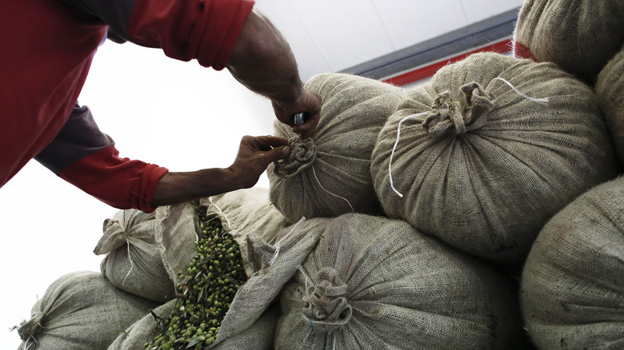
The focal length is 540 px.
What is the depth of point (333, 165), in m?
1.26
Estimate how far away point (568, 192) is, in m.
0.96
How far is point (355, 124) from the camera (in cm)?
127.7
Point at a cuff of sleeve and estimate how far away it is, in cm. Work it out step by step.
Pixel: (149, 187)
Opposite edges: (142, 211), (155, 165)
Apparent size = sqrt((155 - 142)^2 + (211 - 165)^2) = 48 px
True size: about 11.5 cm
Distance from the camera = focal length * true size / apparent size = 540 * 11.5 / 48 = 129.4 cm
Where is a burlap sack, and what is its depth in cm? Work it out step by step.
Pixel: (491, 153)
Opposite edges: (376, 189), (602, 117)
Apparent size = sqrt((602 - 376)^2 + (189 - 117)^2) = 237 px
True size: about 43.7 cm
Distance from the camera = focal length * true size / apparent size = 540 * 43.7 / 237 = 99.6 cm
